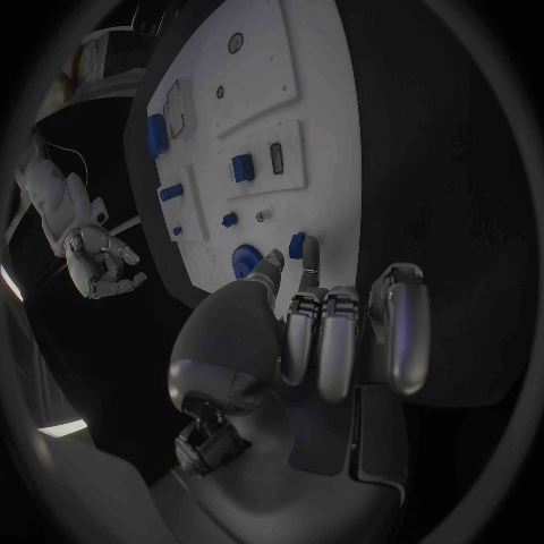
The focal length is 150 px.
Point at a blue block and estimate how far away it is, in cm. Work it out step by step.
Location: (243, 164)
Edges: (241, 156), (245, 180)
Size in the image = √((245 − 241)² + (180 − 156)²) = 24 px
Real size ≈ 2.1 cm
Distance = focal length × real size / size in the image = 150 × 2.1 / 24 = 13.1 cm
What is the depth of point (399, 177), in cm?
9.9
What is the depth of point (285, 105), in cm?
11.4
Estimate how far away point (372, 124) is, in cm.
9.2
